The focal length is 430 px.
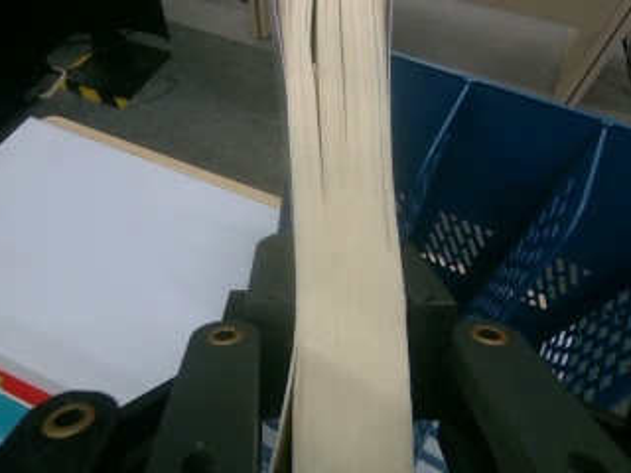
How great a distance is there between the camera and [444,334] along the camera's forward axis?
7.8cm

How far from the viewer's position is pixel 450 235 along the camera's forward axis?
1.358 ft

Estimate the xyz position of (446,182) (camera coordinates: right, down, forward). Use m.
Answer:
(0.108, -0.045, 0.362)

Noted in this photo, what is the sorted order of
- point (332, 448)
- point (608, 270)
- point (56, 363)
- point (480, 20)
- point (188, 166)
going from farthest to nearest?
point (480, 20), point (188, 166), point (56, 363), point (608, 270), point (332, 448)

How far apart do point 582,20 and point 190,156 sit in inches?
49.03

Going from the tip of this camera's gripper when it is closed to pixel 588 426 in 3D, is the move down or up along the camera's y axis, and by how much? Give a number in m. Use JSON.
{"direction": "down", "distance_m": 0.017}

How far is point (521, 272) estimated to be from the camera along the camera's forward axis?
0.290 metres

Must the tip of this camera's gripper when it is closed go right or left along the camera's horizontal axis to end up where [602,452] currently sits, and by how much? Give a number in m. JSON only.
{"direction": "right", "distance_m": 0.030}

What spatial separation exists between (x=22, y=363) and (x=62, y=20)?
1.553 m

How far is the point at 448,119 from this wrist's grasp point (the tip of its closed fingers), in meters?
0.180

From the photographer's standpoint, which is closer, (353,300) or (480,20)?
(353,300)

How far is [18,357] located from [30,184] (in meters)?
0.248

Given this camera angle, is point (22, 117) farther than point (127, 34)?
No

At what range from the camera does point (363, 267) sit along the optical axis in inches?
3.09

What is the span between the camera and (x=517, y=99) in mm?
274

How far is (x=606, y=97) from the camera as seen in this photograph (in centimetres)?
162.5

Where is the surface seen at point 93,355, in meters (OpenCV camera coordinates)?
(-0.242, 0.130, 0.453)

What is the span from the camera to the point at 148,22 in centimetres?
144.0

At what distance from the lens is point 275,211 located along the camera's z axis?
0.555 m

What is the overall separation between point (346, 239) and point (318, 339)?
0.061 ft

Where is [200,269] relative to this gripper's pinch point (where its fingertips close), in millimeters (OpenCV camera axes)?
(-142, 33, 397)

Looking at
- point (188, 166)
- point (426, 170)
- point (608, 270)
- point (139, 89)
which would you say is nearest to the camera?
point (426, 170)

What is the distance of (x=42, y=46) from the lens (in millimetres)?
1461

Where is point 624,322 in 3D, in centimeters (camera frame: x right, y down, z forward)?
(21.8, 6.1, 31.3)

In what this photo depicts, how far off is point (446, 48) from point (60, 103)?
1.542 m

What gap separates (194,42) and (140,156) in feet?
4.441
